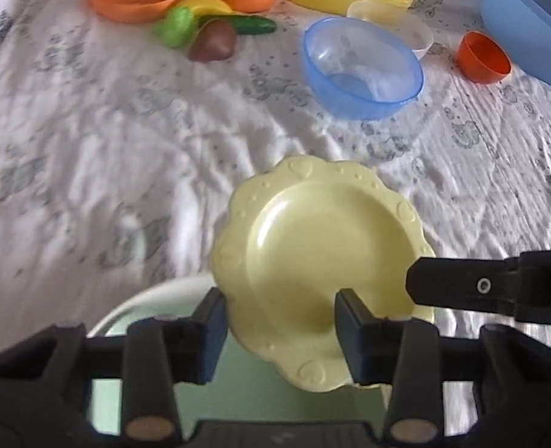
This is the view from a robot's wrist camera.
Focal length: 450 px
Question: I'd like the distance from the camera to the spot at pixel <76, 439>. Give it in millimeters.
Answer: It's about 57 mm away.

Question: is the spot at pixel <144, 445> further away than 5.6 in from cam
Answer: No

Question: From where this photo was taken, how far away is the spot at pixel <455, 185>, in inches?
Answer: About 13.4 in.

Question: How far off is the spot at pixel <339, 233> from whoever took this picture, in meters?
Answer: Approximately 0.182 m.

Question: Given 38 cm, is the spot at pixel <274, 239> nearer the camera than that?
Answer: Yes

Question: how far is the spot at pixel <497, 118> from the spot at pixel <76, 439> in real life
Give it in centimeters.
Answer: I get 46.5 cm.

